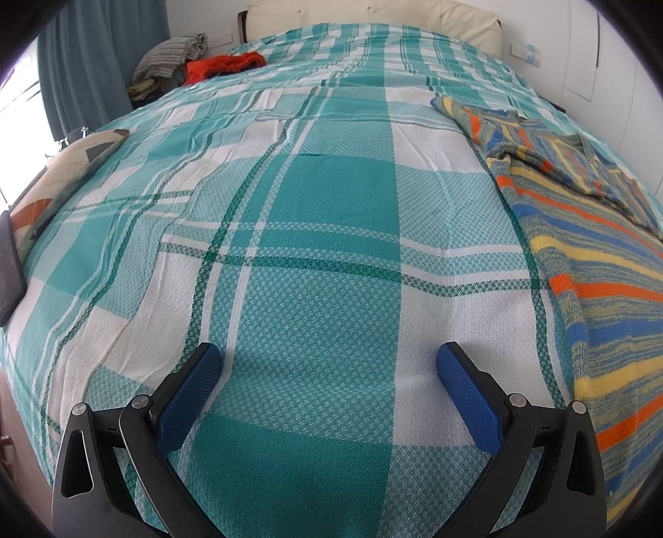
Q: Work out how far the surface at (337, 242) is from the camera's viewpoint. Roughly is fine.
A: Around 11 centimetres.
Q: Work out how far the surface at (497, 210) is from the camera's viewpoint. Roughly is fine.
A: Around 13 centimetres.
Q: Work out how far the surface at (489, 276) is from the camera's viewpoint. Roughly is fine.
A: Around 10 centimetres.
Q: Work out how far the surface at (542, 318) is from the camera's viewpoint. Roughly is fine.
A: Around 8 centimetres.
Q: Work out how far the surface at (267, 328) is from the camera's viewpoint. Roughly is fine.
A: Around 9 centimetres.
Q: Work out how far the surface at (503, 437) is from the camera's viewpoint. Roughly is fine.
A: Around 4 centimetres.
